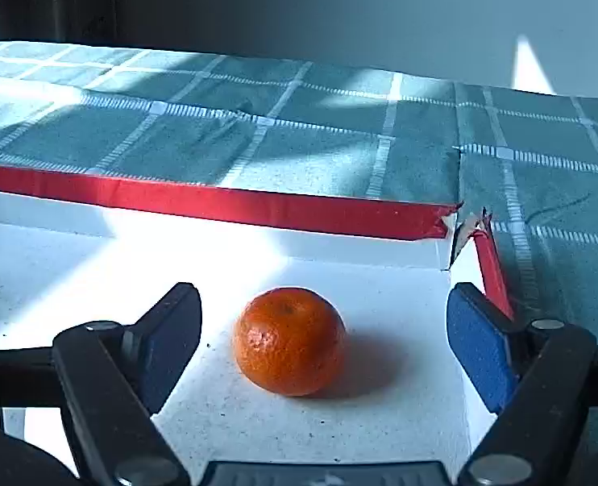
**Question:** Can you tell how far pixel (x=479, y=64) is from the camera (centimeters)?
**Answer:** about 99.2 centimeters

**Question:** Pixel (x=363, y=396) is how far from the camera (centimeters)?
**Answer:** about 23.3 centimeters

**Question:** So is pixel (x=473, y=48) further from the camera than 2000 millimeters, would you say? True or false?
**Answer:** false

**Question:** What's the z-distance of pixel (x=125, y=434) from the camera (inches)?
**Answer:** about 2.7 inches

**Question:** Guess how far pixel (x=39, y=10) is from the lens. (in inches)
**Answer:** about 44.5 inches

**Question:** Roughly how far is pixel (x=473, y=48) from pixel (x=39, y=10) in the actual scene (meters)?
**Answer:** about 0.890 meters

